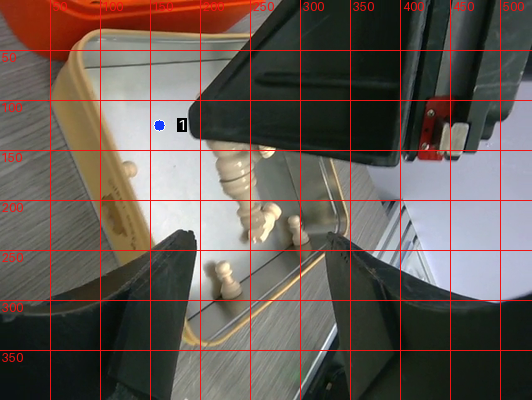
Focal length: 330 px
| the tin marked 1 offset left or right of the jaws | left by 7.4cm |
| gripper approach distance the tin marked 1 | 11.4cm |
